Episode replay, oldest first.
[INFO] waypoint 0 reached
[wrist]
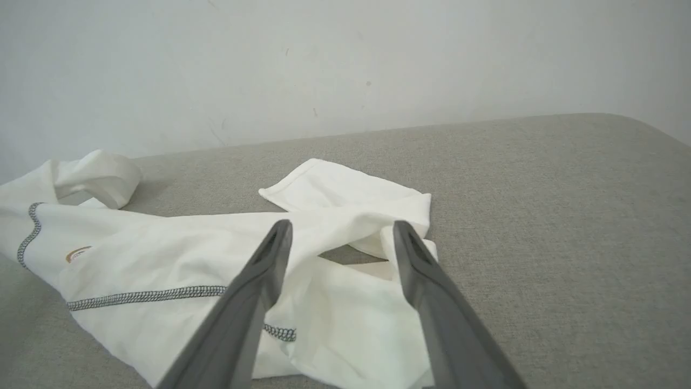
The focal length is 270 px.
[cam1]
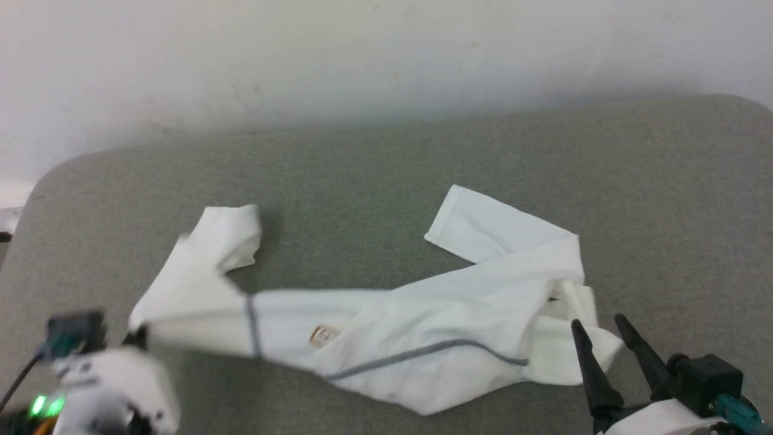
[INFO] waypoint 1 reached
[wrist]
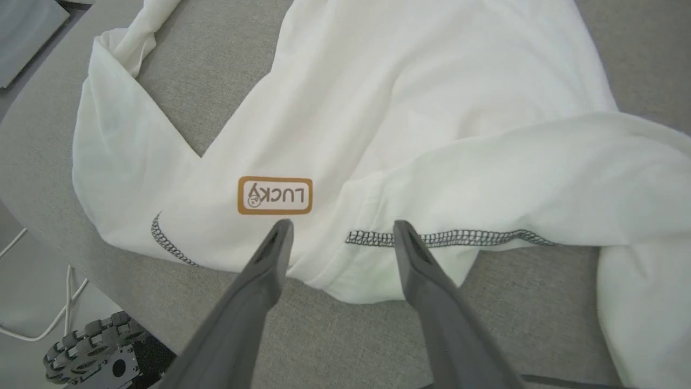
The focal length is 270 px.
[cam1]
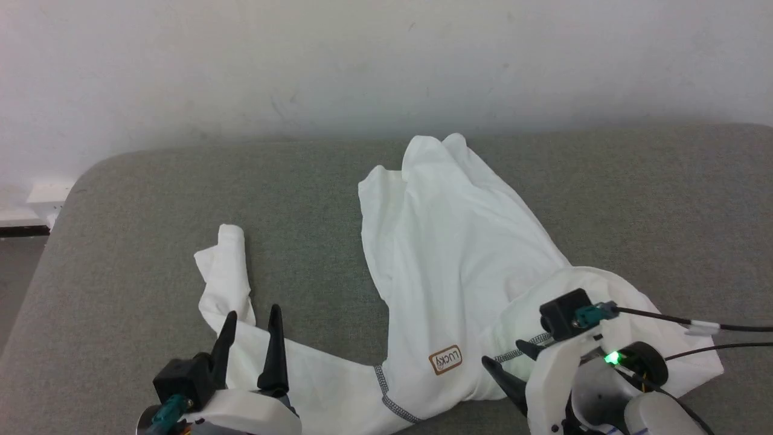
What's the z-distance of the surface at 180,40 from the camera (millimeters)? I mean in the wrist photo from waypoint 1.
262 millimeters.

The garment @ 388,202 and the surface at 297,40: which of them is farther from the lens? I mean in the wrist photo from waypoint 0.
The surface at 297,40.

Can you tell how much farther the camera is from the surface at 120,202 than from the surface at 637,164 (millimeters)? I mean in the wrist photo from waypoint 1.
60 millimeters.

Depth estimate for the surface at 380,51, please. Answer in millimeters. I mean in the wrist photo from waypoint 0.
504 millimeters.

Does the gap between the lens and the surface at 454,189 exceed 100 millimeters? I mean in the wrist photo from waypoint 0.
Yes.

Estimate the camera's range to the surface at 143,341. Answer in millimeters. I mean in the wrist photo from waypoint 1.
468 millimeters.

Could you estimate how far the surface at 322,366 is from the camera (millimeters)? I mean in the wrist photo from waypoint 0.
163 millimeters.

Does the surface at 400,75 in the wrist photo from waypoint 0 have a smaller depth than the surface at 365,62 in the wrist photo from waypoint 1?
No.

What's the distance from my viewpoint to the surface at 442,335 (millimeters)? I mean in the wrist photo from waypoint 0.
65 millimeters.

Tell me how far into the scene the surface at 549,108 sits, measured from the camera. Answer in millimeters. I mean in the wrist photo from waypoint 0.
546 millimeters.

